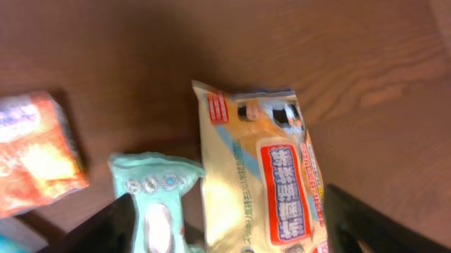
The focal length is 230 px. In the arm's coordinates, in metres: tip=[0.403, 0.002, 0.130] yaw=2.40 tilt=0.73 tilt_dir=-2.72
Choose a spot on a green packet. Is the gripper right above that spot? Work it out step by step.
Green packet: at (157, 176)
Going straight down, the gripper lands at: (182, 194)
Offset right in the picture ≈ -0.021 m
Offset up in the picture ≈ 0.014 m
Picture right, in the arm's axes = (cos(yaw), sin(yaw)) = (cos(2.40), sin(2.40)) = (-0.737, 0.675)
Picture up, in the arm's axes = (-sin(yaw), cos(yaw)) = (-0.675, -0.737)
Move = offset right · picture right + offset up · picture up = -0.021 · (-0.737, 0.675) + 0.014 · (-0.675, -0.737) = (0.006, -0.024) m
Goal = tip + move = (0.403, 0.002) + (0.006, -0.024) = (0.409, -0.022) m
Distance to move = √(0.006² + (-0.024)²) = 0.025 m
Lined up (within 0.02 m)? 0.025 ≥ 0.02, so no
